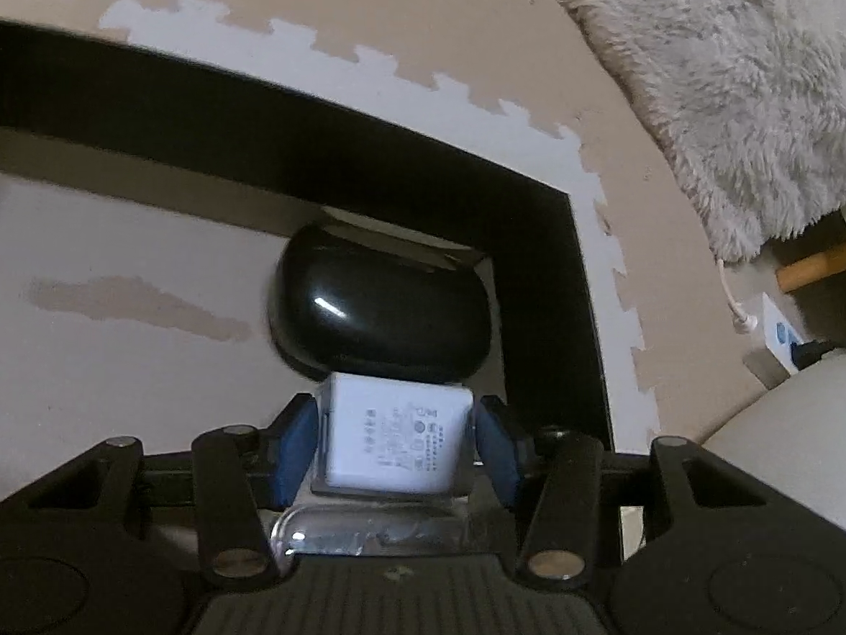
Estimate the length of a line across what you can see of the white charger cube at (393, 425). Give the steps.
Actual size ≈ 3.5 cm
Opposite edges: (386, 496), (398, 380)
Apparent size = √((398 - 386)² + (496 - 380)²) = 117 px
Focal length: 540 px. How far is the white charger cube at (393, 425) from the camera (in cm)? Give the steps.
Depth = focal length · actual size / apparent size = 540 · 3.5 / 117 = 16.2 cm
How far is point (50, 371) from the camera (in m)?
0.132
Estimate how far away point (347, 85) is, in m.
0.245
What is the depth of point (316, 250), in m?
0.166
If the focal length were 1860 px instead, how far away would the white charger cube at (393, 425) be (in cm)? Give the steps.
Depth = focal length · actual size / apparent size = 1860 · 3.5 / 117 = 55.6 cm
